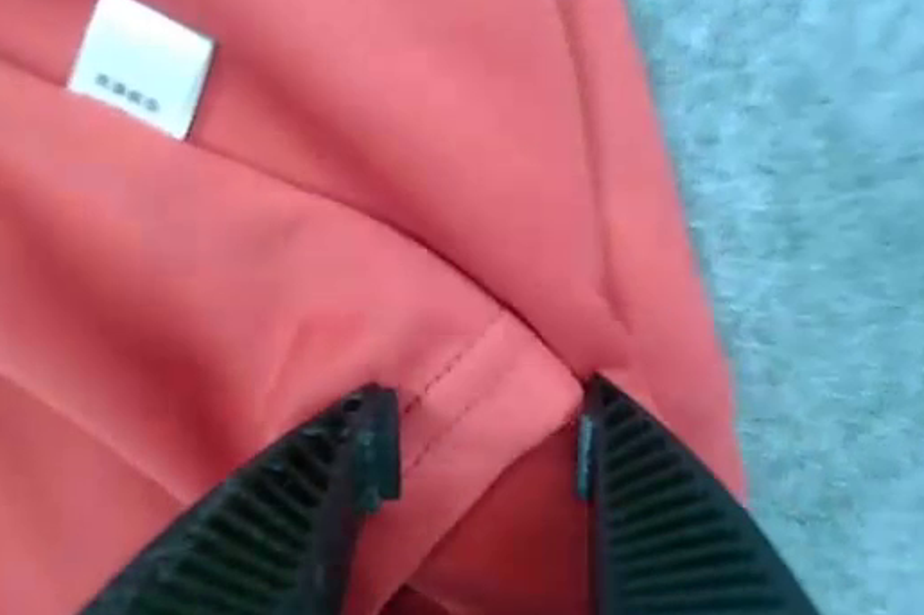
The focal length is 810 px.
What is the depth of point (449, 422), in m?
0.13
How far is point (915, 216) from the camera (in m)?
0.13
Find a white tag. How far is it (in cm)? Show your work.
Position in the image: (142, 61)
Edges: (84, 36), (201, 90)
Size in the image = √((201 - 84)² + (90 - 36)²) = 129 px
True size ≈ 1.9 cm
Distance = focal length · true size / size in the image = 810 · 1.9 / 129 = 11.9 cm
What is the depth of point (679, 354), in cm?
13.4
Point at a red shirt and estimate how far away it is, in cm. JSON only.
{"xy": [243, 273], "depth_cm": 13.2}
